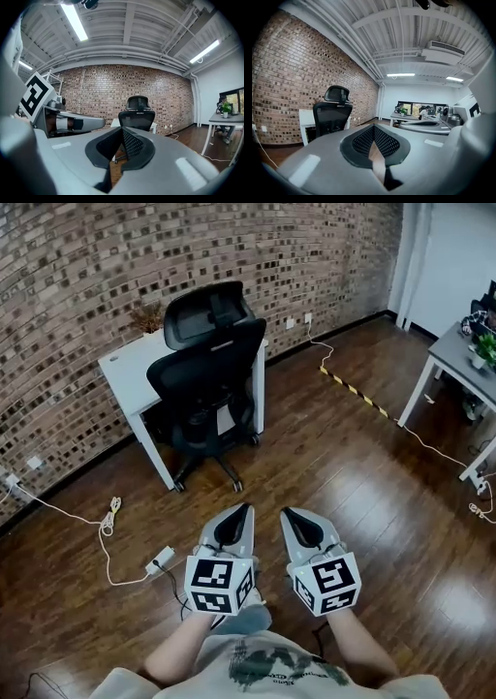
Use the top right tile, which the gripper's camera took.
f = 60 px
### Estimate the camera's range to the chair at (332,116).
Approximately 55.1 centimetres.

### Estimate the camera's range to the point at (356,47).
Approximately 127.3 centimetres.

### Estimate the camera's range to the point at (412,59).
Approximately 166.3 centimetres.

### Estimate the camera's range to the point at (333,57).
Approximately 105.4 centimetres.

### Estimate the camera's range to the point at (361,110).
Approximately 230.7 centimetres.

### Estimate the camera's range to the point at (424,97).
Approximately 285.1 centimetres.

